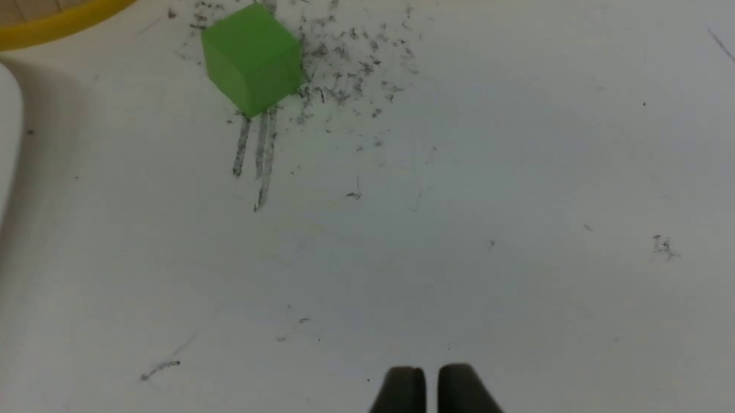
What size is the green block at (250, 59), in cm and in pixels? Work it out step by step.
True size ≈ 4.7 cm
Endpoints: (214, 82), (292, 35)
Apparent size = √((292 − 214)² + (82 − 35)²) = 91 px
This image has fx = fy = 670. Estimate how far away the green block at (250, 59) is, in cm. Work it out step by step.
Depth = focal length × true size ÷ apparent size = 670 × 4.7 ÷ 91 = 34.6 cm
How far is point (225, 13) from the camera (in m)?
0.374
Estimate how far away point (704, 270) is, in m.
0.343
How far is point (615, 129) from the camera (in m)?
0.376
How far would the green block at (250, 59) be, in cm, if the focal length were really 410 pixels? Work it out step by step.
Depth = focal length × true size ÷ apparent size = 410 × 4.7 ÷ 91 = 21.2 cm
